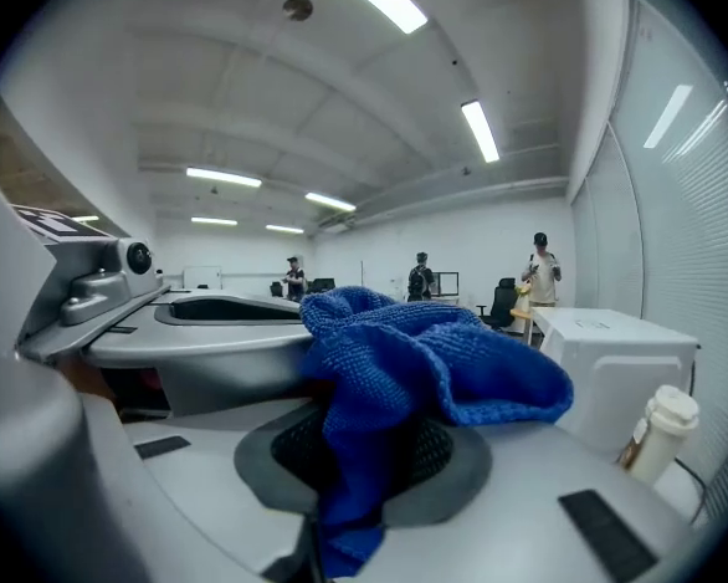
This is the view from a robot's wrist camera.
### Find a blue cloth and give the pixel. Don't guess: give "absent" if it isn't shown.
(424, 357)

### Any idea how far the spot at (352, 129) is from the spot at (442, 188)? (in feet) Leave out the unit.
6.5

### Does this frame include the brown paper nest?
no

### Work out how far the spot at (368, 251) is from the camera's viewpoint. (in feet) Leave out the unit.
16.5

